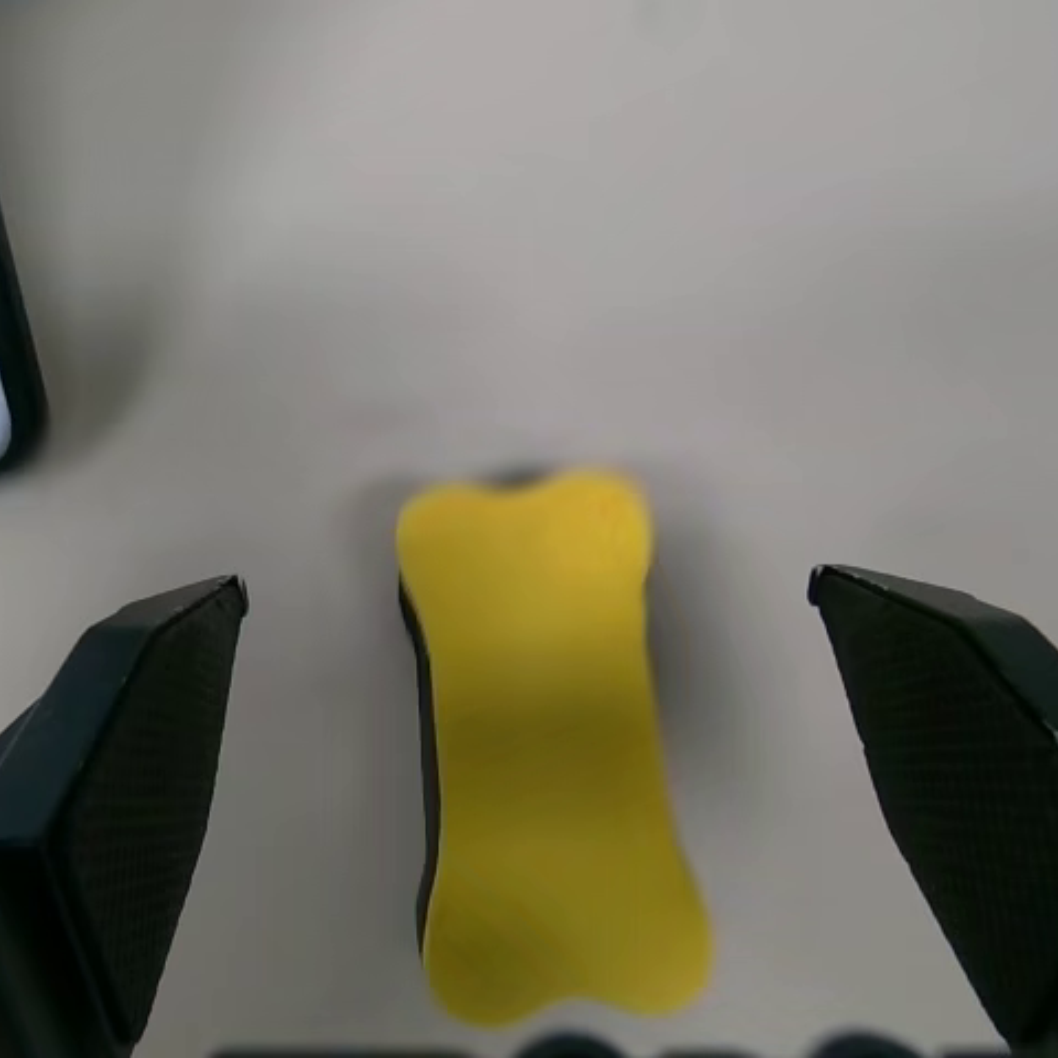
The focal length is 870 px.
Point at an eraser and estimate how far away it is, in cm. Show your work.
Position in the image: (547, 739)
Edges: (533, 484), (569, 999)
Apparent size = sqrt((569 - 533)**2 + (999 - 484)**2) = 516 px
Actual size ~ 7.3 cm
Distance from the camera = focal length * actual size / apparent size = 870 * 7.3 / 516 = 12.3 cm
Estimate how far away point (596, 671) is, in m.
0.128
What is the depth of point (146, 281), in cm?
14.6
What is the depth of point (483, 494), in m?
0.133
